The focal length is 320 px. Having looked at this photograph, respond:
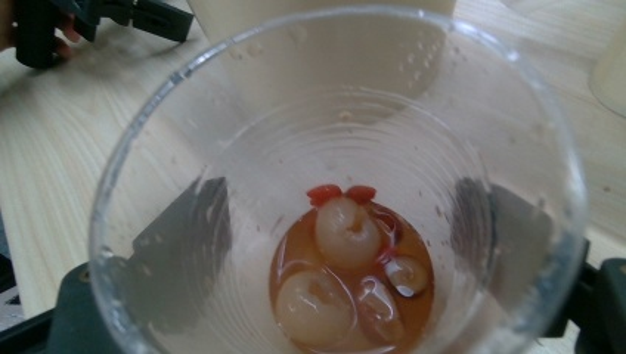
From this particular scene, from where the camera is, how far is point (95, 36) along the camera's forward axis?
11.74 inches

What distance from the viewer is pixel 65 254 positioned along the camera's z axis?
6.51 inches

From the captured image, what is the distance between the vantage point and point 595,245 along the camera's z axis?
127 mm

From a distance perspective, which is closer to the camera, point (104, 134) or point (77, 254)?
point (77, 254)

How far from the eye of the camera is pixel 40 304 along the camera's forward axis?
15.0 centimetres

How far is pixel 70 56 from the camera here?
0.282 meters

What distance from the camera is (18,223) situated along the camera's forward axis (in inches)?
7.19

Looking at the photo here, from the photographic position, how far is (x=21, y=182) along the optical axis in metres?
0.203

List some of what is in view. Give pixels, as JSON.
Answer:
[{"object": "cup", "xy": [340, 183]}]

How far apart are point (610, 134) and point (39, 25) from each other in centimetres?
38.1

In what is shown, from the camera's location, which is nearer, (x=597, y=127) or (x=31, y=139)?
(x=597, y=127)

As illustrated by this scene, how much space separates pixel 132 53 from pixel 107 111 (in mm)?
69

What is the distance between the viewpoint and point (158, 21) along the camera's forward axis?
0.233m

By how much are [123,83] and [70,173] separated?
0.276ft

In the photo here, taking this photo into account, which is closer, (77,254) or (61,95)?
(77,254)

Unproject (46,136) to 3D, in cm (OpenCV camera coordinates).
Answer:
(-18.8, -2.8, 22.5)

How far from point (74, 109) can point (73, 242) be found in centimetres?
12.1

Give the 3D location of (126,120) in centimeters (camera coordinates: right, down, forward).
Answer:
(-12.8, -3.9, 21.9)
